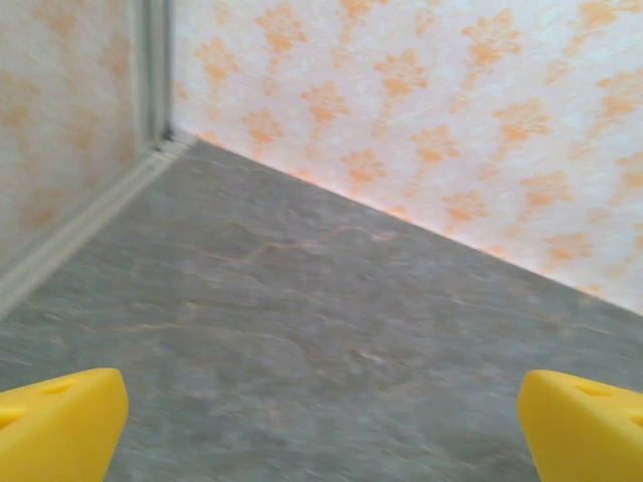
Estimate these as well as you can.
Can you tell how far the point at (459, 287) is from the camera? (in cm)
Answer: Roughly 46.0 centimetres.
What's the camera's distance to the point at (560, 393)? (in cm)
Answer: 7.9 centimetres from the camera.
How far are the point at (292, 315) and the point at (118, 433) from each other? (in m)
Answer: Straight line: 0.286 metres.
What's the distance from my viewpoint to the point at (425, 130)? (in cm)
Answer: About 46.4 centimetres from the camera.
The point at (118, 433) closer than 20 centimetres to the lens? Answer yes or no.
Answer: Yes.
